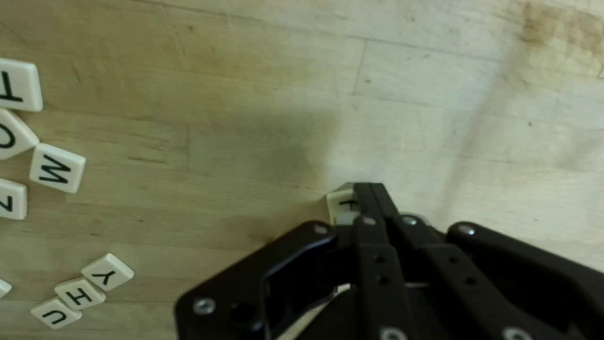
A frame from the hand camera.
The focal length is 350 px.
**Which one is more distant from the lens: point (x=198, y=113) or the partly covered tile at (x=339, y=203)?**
partly covered tile at (x=339, y=203)

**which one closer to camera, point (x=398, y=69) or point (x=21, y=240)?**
point (x=398, y=69)

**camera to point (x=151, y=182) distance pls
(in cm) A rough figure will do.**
16

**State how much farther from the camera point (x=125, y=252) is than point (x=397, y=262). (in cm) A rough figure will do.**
8

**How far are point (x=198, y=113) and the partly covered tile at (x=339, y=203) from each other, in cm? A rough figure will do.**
8

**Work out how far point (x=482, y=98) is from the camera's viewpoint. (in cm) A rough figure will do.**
16

